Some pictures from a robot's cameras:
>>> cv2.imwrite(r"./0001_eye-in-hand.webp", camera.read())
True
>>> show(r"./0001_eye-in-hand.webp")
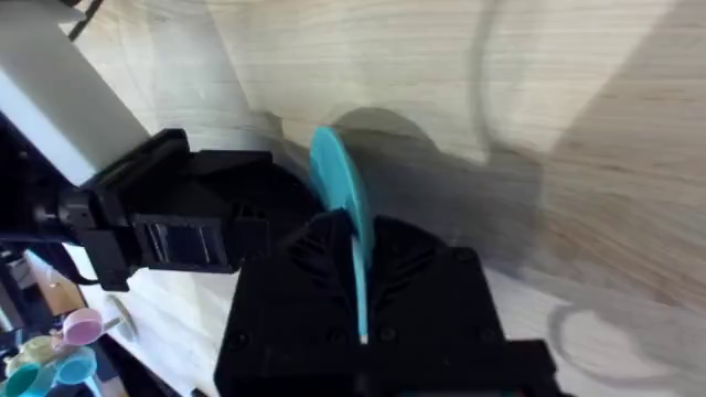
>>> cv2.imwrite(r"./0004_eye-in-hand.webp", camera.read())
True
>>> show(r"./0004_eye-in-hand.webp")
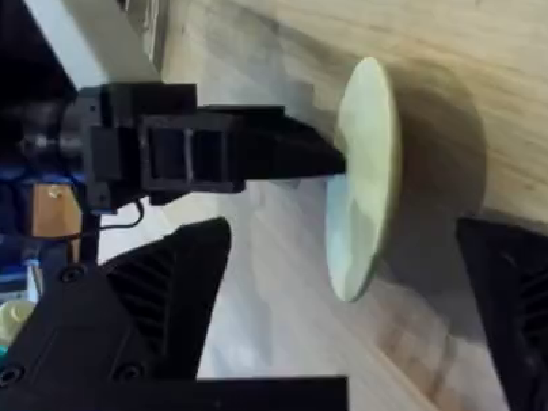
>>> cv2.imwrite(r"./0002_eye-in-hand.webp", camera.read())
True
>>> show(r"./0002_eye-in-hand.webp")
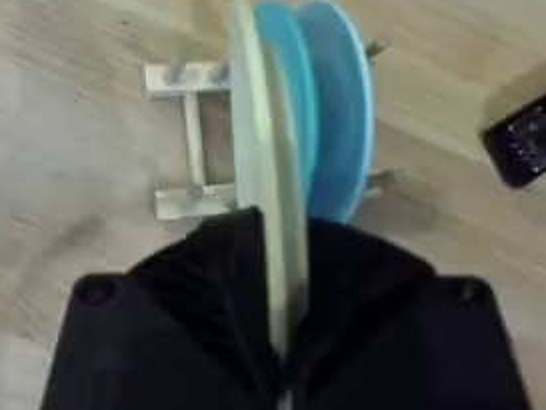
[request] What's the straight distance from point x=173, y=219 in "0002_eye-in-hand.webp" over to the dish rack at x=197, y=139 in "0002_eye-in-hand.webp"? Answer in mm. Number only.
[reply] 46
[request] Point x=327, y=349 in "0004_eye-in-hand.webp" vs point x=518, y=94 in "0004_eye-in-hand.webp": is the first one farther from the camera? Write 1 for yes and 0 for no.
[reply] 1
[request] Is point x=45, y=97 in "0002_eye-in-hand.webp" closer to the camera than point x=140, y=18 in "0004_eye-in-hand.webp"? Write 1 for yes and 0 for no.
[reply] 1
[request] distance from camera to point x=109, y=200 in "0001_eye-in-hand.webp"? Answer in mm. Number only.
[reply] 205
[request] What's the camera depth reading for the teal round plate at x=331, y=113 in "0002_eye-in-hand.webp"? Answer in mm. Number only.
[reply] 319
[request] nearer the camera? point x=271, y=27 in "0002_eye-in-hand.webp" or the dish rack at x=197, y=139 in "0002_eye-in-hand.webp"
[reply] point x=271, y=27 in "0002_eye-in-hand.webp"
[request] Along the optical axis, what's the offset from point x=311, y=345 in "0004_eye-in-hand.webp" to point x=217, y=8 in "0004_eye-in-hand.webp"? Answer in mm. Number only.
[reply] 91
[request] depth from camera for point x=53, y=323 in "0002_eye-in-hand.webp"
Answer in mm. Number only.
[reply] 386
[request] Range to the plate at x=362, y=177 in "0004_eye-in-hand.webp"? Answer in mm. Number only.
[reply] 216
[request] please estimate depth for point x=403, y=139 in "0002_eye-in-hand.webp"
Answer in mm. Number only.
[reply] 438
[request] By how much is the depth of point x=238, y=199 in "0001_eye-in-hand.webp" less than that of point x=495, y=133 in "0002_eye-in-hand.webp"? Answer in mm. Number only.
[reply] 211
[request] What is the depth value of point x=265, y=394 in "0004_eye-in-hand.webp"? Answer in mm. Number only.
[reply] 105
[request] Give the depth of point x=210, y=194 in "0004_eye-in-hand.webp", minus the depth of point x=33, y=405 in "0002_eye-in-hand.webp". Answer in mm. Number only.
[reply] 58
